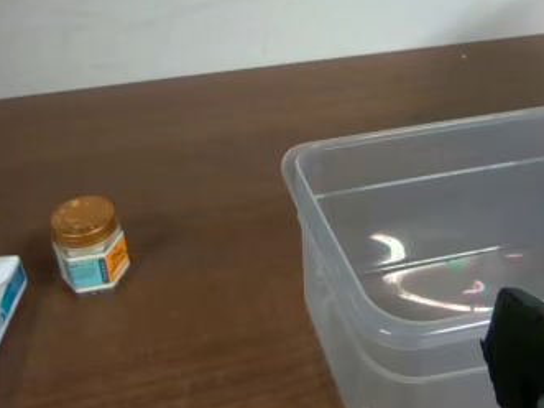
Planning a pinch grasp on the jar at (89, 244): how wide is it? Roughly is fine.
4 cm.
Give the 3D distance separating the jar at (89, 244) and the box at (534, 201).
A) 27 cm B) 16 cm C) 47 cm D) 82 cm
A
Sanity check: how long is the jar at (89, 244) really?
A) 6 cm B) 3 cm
A
